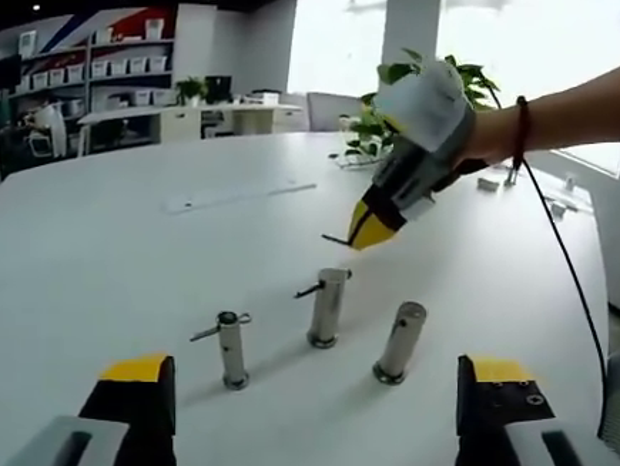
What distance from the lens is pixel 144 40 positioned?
12.181 ft

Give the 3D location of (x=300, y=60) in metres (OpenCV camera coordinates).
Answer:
(-0.144, -2.527, 3.922)

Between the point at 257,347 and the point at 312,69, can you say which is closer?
the point at 257,347

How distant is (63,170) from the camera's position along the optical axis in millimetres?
610

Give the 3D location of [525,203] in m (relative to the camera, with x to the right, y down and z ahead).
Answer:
(0.616, -0.083, 0.704)

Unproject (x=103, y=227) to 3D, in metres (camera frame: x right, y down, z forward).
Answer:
(-0.298, -0.007, 0.363)

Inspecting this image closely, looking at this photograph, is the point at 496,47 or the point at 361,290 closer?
the point at 361,290

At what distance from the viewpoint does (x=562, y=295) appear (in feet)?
0.999

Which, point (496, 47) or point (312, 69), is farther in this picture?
point (312, 69)

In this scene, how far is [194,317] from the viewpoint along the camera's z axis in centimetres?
24.3

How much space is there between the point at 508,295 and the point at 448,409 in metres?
0.198

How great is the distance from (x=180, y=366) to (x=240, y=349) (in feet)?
0.206

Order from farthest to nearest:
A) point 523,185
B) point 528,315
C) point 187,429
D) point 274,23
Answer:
point 274,23 → point 523,185 → point 528,315 → point 187,429

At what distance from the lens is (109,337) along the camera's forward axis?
20.0 cm

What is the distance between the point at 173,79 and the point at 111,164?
4.844 meters

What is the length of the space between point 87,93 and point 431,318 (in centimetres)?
538.5

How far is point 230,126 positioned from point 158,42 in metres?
2.147

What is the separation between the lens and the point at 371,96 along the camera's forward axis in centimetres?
82.3

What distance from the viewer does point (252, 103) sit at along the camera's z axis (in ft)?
11.839

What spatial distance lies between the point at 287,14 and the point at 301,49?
82.2 cm

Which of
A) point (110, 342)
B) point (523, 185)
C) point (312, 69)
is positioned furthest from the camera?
point (312, 69)

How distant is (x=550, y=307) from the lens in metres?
0.283

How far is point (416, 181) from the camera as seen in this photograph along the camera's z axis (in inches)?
10.42
